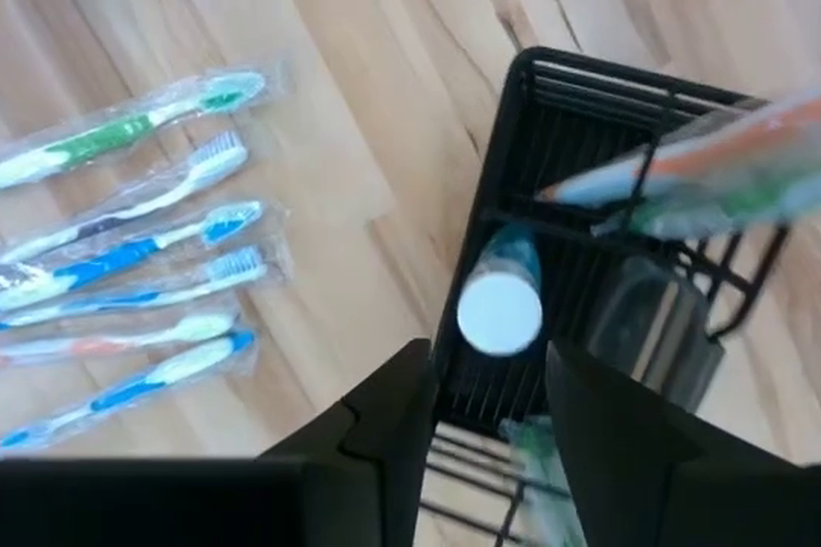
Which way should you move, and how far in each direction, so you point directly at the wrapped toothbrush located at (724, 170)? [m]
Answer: right 0.052, then up 0.039
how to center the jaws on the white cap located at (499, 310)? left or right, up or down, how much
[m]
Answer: right 0.004, then up 0.001
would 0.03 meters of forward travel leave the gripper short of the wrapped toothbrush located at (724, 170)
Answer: No
